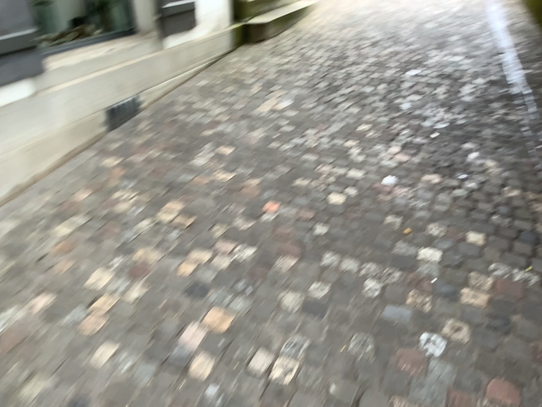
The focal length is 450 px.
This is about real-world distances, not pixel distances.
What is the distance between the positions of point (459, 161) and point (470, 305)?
1.27 meters

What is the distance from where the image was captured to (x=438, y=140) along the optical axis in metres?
3.03

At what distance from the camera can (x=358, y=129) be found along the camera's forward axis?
10.4 feet

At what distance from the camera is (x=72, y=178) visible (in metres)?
2.67

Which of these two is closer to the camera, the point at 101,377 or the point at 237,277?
the point at 101,377

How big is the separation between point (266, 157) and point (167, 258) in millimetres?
1056

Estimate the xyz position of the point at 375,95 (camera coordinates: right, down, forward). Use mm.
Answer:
(895, -894, 3705)

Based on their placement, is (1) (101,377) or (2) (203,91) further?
(2) (203,91)

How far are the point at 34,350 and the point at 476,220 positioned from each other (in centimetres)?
207

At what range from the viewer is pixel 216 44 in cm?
436

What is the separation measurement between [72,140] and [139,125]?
56cm

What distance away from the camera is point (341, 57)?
4.70 meters

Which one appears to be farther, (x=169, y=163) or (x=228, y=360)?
(x=169, y=163)

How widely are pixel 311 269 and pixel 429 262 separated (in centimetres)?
53

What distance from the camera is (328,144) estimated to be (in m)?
2.97

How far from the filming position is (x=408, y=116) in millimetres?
3361

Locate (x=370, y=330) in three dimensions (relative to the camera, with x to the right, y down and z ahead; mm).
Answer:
(392, 477, 1688)

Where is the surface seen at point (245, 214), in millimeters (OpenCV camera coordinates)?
(-108, 53, 2320)

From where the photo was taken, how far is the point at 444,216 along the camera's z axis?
7.56 ft

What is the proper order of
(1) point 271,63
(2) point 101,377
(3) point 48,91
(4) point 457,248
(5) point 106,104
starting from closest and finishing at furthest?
(2) point 101,377 → (4) point 457,248 → (3) point 48,91 → (5) point 106,104 → (1) point 271,63

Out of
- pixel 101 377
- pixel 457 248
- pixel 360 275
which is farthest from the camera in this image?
pixel 457 248

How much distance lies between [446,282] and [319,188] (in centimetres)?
88

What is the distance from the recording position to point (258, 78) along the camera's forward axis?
13.6 feet
